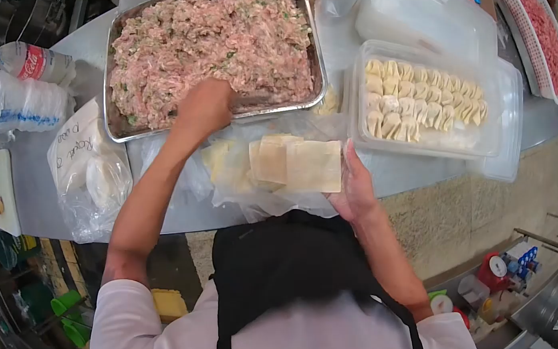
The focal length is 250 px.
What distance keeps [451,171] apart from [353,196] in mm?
376

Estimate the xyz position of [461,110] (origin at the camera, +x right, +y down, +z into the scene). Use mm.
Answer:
(350, -113, 363)

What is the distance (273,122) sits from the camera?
0.48 m

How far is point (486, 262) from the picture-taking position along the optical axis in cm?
122.5

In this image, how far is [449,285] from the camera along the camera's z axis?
1360mm

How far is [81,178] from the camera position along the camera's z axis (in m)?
0.46

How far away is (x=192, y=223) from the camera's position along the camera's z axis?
21.58 inches

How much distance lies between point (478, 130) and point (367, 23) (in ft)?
1.06

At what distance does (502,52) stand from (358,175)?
74.3 centimetres

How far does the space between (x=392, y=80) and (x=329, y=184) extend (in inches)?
7.95

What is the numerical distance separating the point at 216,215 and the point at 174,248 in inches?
44.79

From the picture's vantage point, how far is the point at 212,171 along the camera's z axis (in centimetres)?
50.7

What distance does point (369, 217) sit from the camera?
34.1cm

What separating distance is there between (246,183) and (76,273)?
7.826 ft

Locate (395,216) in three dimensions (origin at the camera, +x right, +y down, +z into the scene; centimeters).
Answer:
(74.9, 28.2, 145.4)

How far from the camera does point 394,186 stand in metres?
0.54

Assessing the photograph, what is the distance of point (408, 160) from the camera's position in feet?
1.68

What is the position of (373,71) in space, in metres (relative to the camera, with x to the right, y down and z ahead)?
(0.157, -0.166, 0.358)
